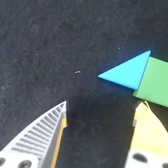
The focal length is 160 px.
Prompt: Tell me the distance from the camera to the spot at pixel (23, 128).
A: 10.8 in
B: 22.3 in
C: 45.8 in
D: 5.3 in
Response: D

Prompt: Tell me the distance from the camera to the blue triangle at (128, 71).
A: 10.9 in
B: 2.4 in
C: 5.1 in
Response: C

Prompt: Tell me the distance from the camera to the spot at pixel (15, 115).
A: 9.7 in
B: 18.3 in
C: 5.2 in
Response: C

